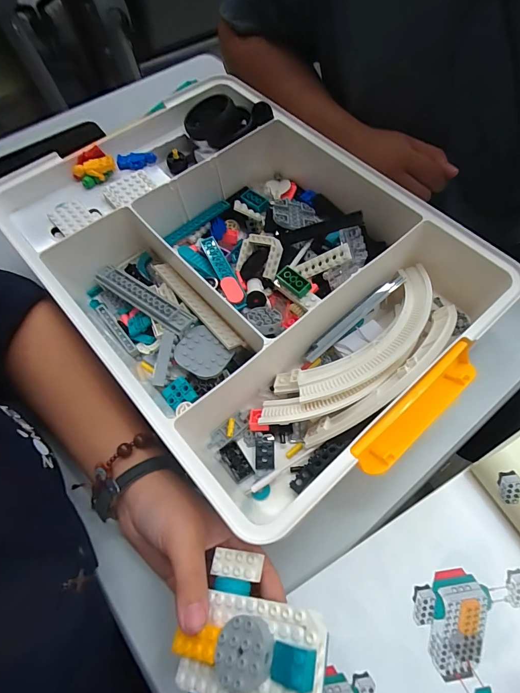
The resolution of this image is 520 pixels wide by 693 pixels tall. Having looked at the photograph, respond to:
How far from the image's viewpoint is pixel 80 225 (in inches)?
14.85

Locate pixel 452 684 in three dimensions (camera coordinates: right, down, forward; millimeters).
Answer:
(132, 231, 224)

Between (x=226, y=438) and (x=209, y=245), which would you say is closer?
(x=226, y=438)

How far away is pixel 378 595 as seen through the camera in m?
0.253

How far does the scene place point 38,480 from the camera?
255mm

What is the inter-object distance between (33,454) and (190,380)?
0.121 metres

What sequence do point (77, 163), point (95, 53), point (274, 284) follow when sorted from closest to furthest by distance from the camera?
point (274, 284) → point (77, 163) → point (95, 53)

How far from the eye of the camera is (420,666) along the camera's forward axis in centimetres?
23.1

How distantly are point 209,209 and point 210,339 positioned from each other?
0.176 m

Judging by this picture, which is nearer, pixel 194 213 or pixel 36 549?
pixel 36 549

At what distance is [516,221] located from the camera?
1.633 feet

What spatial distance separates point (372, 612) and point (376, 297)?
0.260 m

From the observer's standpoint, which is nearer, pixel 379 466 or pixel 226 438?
pixel 379 466

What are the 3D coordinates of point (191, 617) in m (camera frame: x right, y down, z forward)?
(-0.037, 0.151, 0.201)

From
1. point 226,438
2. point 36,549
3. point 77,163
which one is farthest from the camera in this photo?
point 77,163

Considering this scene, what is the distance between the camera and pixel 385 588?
0.254m

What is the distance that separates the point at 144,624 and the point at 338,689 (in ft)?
0.475

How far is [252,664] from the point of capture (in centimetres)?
17.3

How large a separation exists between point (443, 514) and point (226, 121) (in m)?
0.440

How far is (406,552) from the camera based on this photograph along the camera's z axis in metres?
0.262

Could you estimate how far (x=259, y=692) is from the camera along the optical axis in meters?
0.174

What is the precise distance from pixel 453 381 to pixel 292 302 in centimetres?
16.2

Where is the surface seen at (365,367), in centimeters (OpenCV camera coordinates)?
(8.6, 1.7, 28.6)
